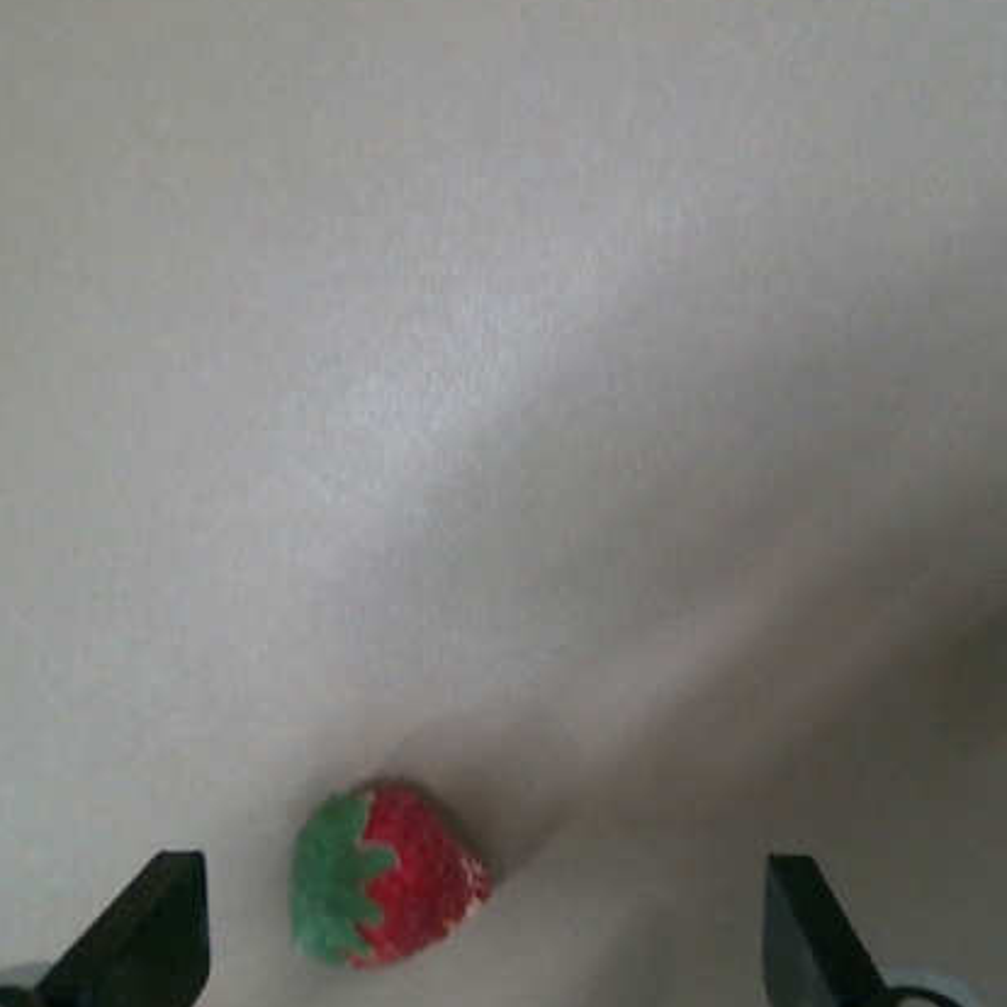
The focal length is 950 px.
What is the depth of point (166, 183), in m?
0.178
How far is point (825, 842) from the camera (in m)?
0.178
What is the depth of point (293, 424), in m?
0.180
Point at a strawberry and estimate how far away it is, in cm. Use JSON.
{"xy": [385, 879], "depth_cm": 17.1}
